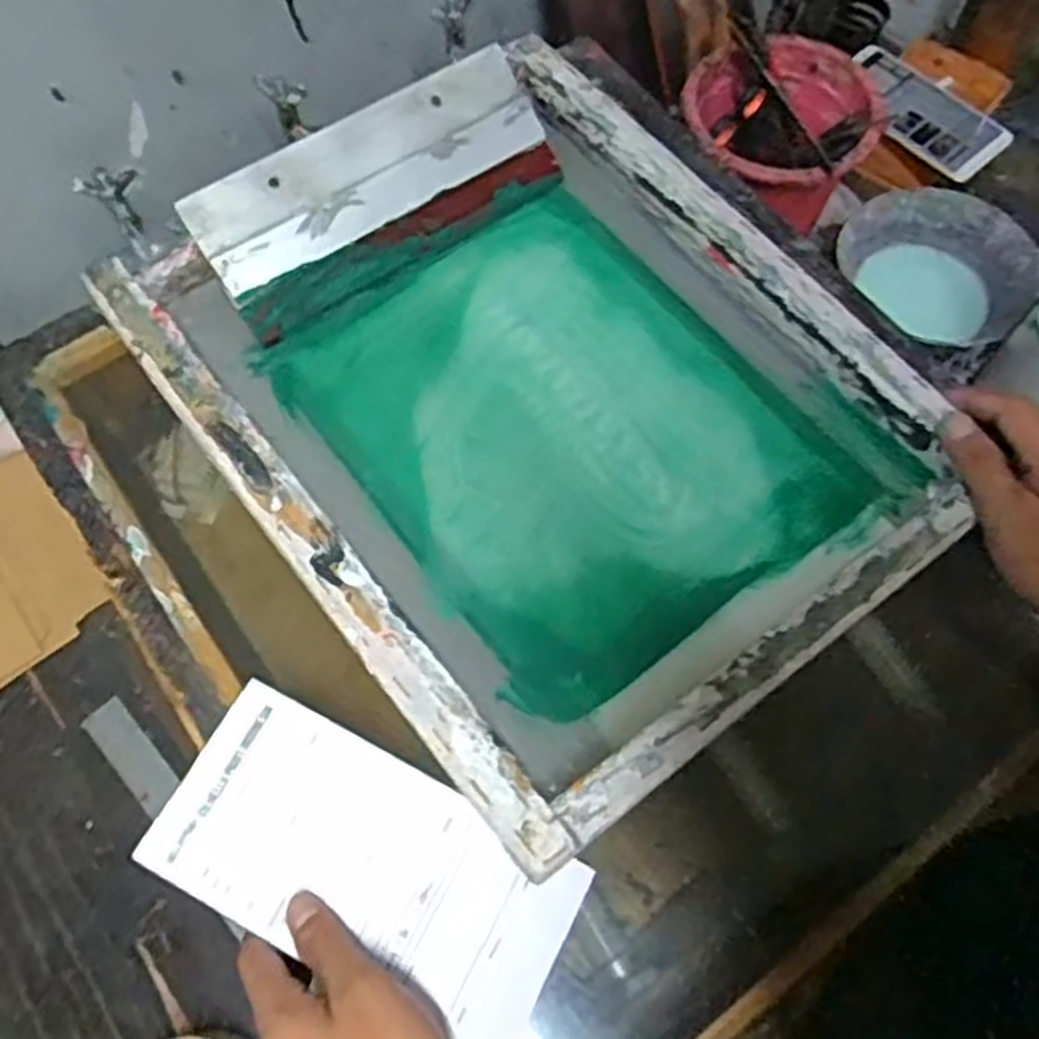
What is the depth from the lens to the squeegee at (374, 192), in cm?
60.7
